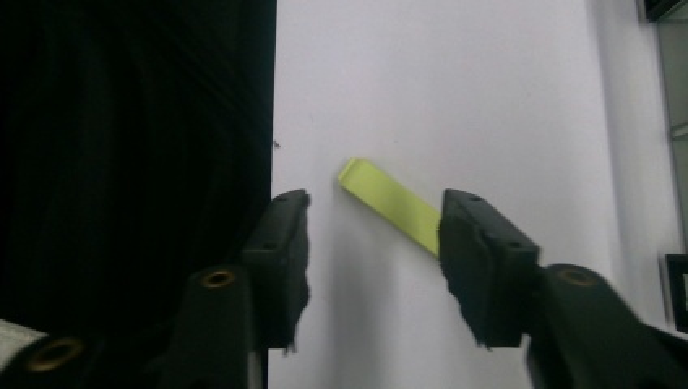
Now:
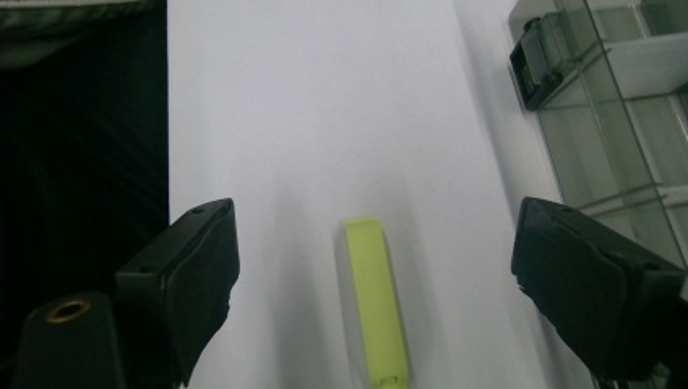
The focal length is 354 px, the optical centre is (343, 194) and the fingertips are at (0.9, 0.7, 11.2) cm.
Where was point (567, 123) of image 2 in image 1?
[684, 37]
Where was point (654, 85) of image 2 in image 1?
out of view
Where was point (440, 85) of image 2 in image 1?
out of view
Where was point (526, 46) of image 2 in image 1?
out of view
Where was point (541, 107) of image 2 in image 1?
[661, 19]
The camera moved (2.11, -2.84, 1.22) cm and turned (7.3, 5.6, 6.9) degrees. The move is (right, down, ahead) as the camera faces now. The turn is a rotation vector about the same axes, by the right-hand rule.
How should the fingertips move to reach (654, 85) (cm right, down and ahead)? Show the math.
Same point in image 1: out of view, so can't triangulate
Estimated depth: about 14.1 cm
Right of the camera = (x - centre x) * depth / focal length = (654 - 343) * 14.1 / 354 = 12.4 cm
Down from the camera = (y - centre y) * depth / focal length = (85 - 194) * 14.1 / 354 = -4.3 cm
From the fingertips = (right, down, depth) - fingertips = (12.4, -4.3, 14.1) - (0.9, 0.7, 11.2) = (11.5, -5.0, 2.9) cm
Would the fingertips close on that exact spot? no
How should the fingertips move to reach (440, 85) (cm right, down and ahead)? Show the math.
Same point in image 1: out of view, so can't triangulate
Estimated depth: about 15.3 cm
Right of the camera = (x - centre x) * depth / focal length = (440 - 343) * 15.3 / 354 = 4.2 cm
Down from the camera = (y - centre y) * depth / focal length = (85 - 194) * 15.3 / 354 = -4.7 cm
From the fingertips = (right, down, depth) - fingertips = (4.2, -4.7, 15.3) - (0.9, 0.7, 11.2) = (3.3, -5.4, 4.1) cm
Would the fingertips close on that exact spot? no
